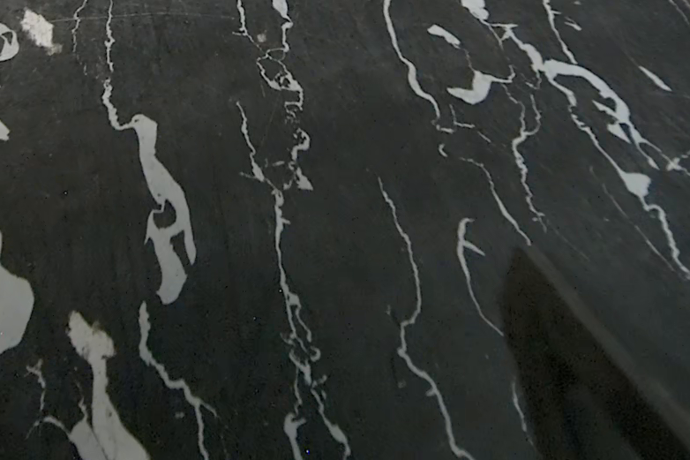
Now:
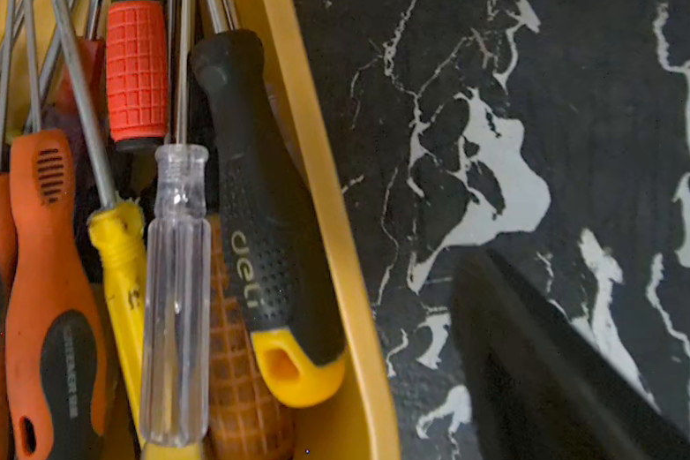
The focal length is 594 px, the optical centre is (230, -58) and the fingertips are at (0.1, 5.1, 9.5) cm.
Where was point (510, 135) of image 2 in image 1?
out of view
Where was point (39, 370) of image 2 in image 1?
out of view
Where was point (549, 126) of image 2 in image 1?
[25, 222]
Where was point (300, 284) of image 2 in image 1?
out of view
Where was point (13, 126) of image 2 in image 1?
out of view
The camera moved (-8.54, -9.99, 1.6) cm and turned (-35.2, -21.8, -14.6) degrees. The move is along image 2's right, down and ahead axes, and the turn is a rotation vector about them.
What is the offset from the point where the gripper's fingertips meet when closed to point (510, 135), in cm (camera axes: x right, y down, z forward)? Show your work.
Same point in image 1: out of view, so can't triangulate
Depth by eye ≈ 17.9 cm
Right of the camera ≈ 8.5 cm
Down from the camera ≈ 5.4 cm
From the fingertips = (right, down, depth) − fingertips = (8.5, 5.4, 17.9) − (0.1, 5.1, 9.5) = (8.4, 0.3, 8.4) cm
Would closing now pinch that exact spot? no
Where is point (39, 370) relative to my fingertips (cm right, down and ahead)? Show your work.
Same point in image 1: out of view, so can't triangulate
Depth by eye ≈ 15.3 cm
Right of the camera ≈ -4.9 cm
Down from the camera ≈ 10.3 cm
From the fingertips = (right, down, depth) − fingertips = (-4.9, 10.3, 15.3) − (0.1, 5.1, 9.5) = (-5.0, 5.2, 5.8) cm
Would closing now pinch that exact spot? no
